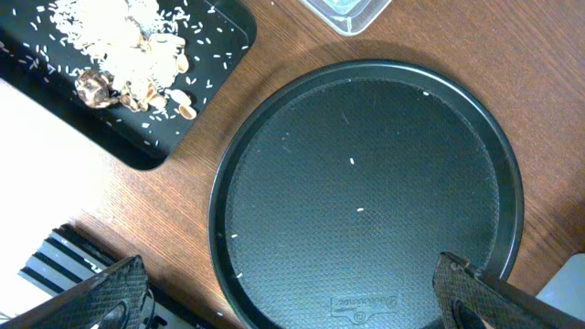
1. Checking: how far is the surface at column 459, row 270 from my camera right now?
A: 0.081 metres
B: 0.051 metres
A
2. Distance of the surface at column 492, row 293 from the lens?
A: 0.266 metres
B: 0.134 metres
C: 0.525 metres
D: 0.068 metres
D
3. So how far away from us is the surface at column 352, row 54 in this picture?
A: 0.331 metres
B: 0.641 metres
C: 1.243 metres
A
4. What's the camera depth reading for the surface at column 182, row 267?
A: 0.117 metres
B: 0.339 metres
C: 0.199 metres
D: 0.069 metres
B
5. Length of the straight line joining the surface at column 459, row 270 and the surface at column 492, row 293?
0.013 metres
